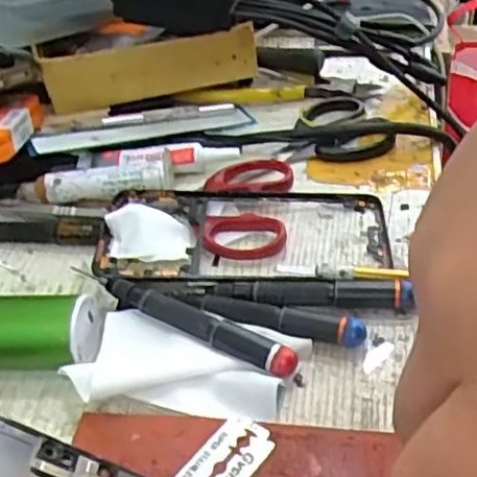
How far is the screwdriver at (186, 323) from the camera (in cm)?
32.7
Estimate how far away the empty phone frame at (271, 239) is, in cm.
37.8
